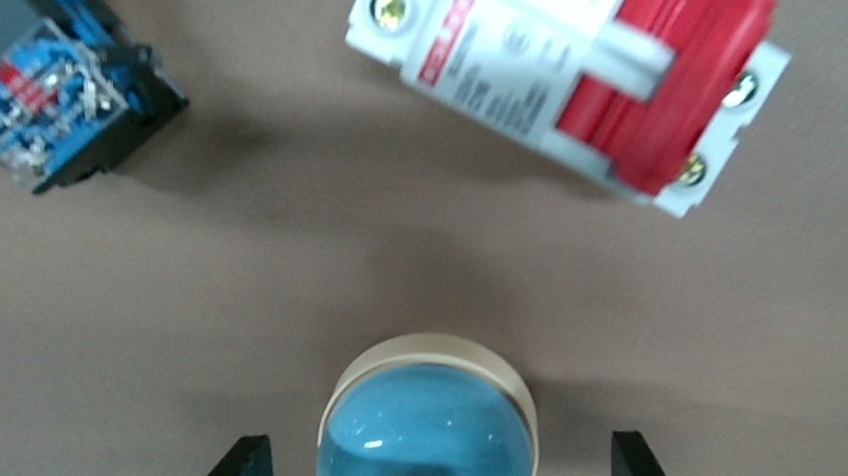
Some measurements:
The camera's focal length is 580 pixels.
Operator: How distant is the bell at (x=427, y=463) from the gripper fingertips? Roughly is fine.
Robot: around 2 centimeters
